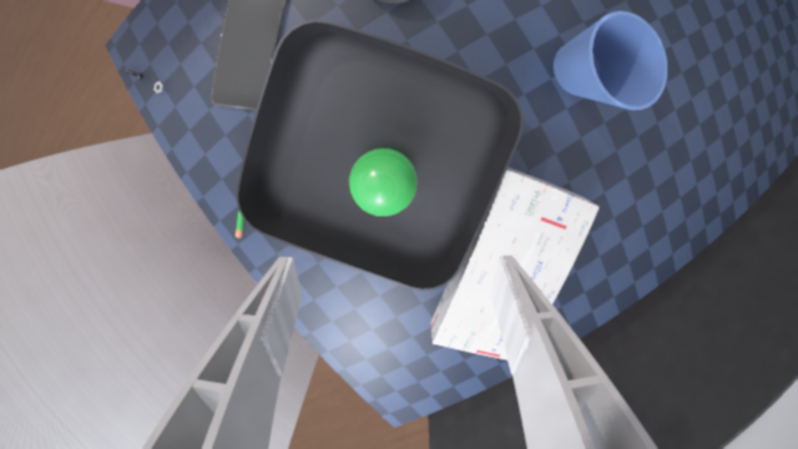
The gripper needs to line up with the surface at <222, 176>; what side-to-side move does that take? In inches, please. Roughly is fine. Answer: left: 8
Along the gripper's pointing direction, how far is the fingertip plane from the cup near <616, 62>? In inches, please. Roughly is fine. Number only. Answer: 10
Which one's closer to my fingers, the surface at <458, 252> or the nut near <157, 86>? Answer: surface at <458, 252>
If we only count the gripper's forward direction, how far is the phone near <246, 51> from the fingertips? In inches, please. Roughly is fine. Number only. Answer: 12
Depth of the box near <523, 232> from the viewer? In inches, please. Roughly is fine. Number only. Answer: 14
